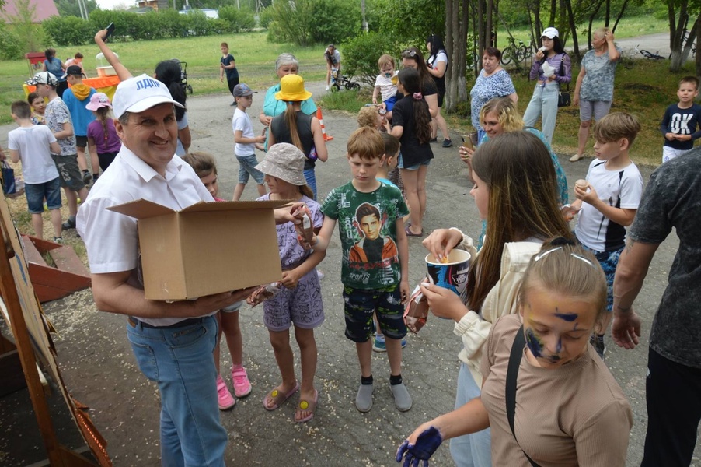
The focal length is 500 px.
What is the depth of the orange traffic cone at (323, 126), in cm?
552.7
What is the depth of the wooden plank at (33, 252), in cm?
552.7
